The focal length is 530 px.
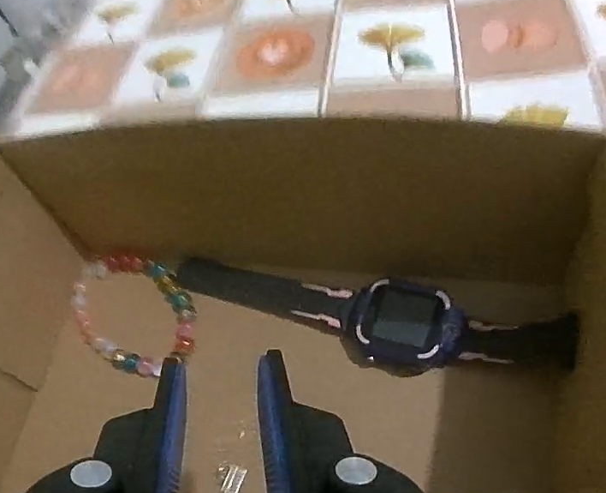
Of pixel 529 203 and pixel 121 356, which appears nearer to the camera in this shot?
pixel 529 203

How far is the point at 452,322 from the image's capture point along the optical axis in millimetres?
240

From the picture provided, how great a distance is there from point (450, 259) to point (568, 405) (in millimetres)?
90

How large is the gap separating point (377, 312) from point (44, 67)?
1.438 feet

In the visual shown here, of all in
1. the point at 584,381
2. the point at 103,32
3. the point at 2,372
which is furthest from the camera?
the point at 103,32

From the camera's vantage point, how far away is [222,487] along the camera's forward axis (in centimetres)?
23.5

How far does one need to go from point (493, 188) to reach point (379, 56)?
21.2cm

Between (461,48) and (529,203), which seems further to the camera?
(461,48)

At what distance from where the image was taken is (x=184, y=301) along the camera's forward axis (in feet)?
0.954

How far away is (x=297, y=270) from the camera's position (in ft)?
0.944

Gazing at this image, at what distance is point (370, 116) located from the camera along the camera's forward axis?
0.188 metres

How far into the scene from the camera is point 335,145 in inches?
8.04

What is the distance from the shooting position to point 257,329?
277 mm

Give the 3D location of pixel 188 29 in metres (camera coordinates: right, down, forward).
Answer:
(-0.102, -0.204, 0.457)

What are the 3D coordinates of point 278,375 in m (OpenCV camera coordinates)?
(-0.005, 0.027, 0.110)

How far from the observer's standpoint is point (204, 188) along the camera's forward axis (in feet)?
0.807

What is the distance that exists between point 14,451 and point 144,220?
0.162 m
